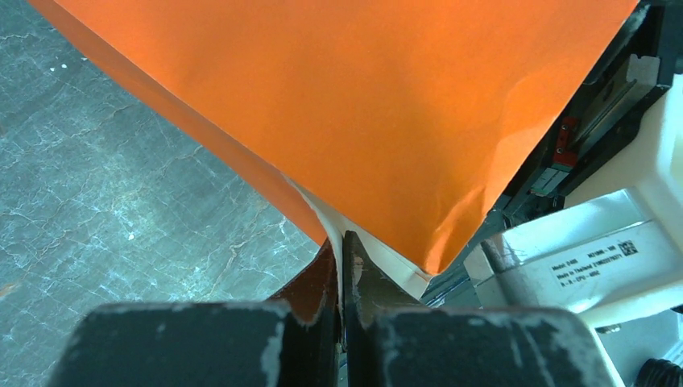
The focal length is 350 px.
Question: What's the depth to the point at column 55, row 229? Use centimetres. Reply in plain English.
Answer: From the lens, the point at column 55, row 229 is about 25.8 centimeters away.

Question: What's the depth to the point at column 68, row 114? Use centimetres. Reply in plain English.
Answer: The range from the camera to the point at column 68, row 114 is 24.9 centimeters.

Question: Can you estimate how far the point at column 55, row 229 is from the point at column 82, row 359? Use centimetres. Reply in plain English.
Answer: In the real scene, the point at column 82, row 359 and the point at column 55, row 229 are separated by 30.0 centimeters, point to point.

